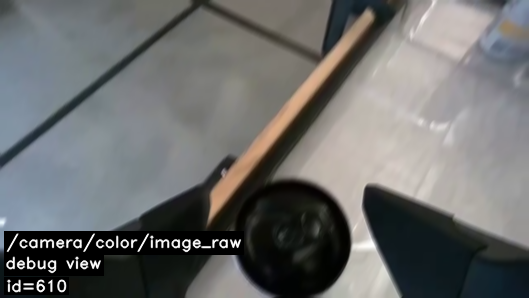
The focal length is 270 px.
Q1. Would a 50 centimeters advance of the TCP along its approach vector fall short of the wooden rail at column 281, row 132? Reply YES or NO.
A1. NO

